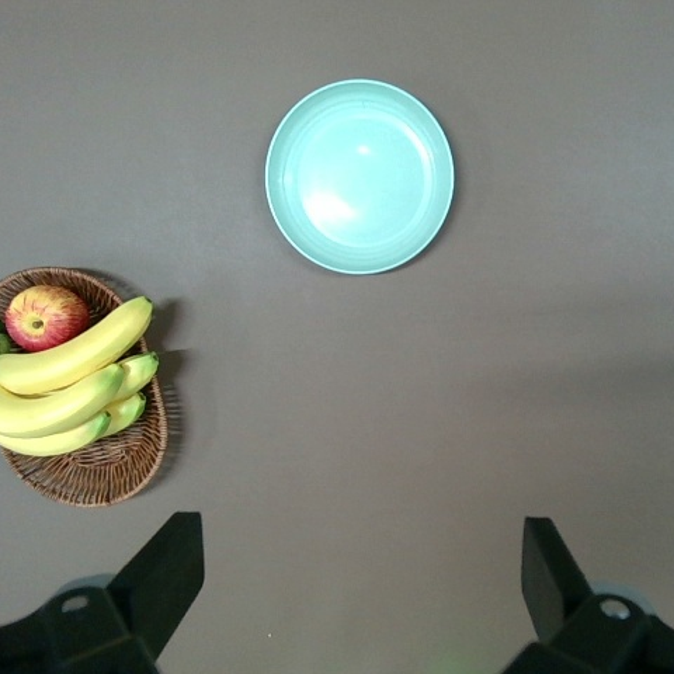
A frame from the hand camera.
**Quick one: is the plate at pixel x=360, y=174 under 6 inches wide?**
no

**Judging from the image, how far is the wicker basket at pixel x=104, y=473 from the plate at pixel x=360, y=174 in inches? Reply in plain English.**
As the crow flies, the wicker basket at pixel x=104, y=473 to the plate at pixel x=360, y=174 is 18.1 inches.

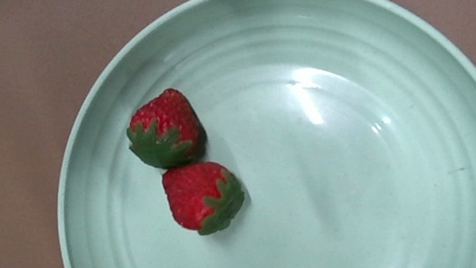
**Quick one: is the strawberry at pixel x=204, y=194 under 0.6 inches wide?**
no

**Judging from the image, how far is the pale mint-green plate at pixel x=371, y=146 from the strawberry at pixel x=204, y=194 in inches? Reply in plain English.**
As the crow flies, the pale mint-green plate at pixel x=371, y=146 to the strawberry at pixel x=204, y=194 is 3.0 inches.

